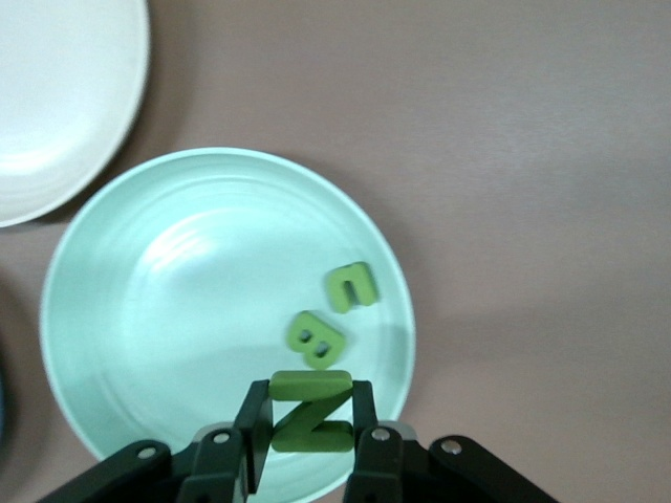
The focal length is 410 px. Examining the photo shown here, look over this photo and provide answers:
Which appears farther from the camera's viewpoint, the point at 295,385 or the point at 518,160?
the point at 518,160

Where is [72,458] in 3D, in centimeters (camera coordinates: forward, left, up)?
(25.7, 17.0, -13.2)

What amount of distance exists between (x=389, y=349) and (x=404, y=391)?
0.074 feet

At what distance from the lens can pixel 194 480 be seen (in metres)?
0.09

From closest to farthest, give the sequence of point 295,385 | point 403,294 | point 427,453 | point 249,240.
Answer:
point 427,453, point 295,385, point 403,294, point 249,240

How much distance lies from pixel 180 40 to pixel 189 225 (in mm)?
103

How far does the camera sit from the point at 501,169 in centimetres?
21.9

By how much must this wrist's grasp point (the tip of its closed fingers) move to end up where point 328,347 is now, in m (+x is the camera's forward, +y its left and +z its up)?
(0.062, -0.006, 0.007)

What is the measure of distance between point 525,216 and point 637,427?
0.14 m

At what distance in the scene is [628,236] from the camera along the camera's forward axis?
0.717ft

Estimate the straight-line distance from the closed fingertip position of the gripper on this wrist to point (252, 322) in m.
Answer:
0.08

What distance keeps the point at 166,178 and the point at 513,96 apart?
18.9cm

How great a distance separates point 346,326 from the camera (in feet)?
0.75

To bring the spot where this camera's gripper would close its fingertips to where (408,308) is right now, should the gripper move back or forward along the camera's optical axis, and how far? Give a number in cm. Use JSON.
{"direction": "forward", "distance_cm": 3.9}

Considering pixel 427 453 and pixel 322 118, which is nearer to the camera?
pixel 427 453

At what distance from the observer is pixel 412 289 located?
230mm

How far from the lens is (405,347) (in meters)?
0.21

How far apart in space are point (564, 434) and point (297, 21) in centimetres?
27.7

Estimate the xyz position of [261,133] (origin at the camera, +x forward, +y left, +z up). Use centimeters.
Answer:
(22.6, 4.2, 6.7)

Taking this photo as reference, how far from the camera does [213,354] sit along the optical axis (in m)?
0.24

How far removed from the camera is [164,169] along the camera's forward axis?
0.682 feet

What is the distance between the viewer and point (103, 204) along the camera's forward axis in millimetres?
209

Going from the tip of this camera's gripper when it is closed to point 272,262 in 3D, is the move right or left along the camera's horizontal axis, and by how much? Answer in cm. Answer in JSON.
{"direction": "left", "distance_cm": 2.6}

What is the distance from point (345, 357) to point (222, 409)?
8.1 centimetres

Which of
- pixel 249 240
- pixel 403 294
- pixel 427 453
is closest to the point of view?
pixel 427 453

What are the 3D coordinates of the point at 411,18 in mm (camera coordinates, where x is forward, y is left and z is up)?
(214, -39, 125)
